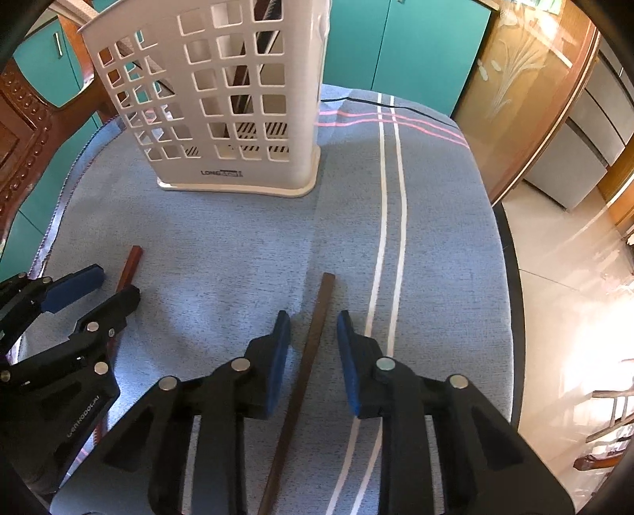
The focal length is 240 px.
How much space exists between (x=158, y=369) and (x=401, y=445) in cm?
12.9

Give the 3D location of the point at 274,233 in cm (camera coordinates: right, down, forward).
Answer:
(-2.4, -1.5, 15.1)

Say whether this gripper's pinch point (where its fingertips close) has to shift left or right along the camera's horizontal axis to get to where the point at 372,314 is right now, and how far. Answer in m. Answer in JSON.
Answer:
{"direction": "right", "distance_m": 0.031}

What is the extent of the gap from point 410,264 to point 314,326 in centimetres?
6.8

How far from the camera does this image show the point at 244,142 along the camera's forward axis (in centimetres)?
12.8

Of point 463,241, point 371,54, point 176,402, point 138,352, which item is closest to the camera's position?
point 176,402

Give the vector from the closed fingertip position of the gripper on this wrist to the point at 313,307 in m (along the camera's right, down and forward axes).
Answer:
(-0.001, -0.009, 0.002)

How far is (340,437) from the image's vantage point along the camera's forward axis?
9.7 cm

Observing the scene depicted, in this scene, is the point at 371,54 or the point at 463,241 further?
the point at 371,54

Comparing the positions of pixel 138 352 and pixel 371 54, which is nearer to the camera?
pixel 138 352

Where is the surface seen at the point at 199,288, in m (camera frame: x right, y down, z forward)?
(-0.068, 0.019, 0.133)

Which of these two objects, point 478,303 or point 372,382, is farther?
point 478,303

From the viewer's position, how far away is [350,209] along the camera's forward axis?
0.16 meters

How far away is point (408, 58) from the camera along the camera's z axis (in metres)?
0.74

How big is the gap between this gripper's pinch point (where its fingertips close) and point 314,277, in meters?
0.03

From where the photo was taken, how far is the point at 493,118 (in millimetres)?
601

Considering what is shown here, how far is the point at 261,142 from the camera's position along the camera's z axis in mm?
128

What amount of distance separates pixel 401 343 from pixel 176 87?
185mm

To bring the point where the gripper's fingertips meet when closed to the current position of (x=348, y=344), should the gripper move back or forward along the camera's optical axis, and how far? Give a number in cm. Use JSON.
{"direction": "back", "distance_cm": 3.4}

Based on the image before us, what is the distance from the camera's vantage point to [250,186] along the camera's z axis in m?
0.17

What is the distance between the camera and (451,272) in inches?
5.36

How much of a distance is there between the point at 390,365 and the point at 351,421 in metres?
0.05

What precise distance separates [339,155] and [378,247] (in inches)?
3.36

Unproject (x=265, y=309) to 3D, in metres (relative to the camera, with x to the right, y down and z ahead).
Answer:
(-0.026, 0.028, 0.130)

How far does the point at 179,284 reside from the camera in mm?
134

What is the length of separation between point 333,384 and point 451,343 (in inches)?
2.79

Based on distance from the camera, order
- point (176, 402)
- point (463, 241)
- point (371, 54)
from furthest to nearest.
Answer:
point (371, 54)
point (463, 241)
point (176, 402)
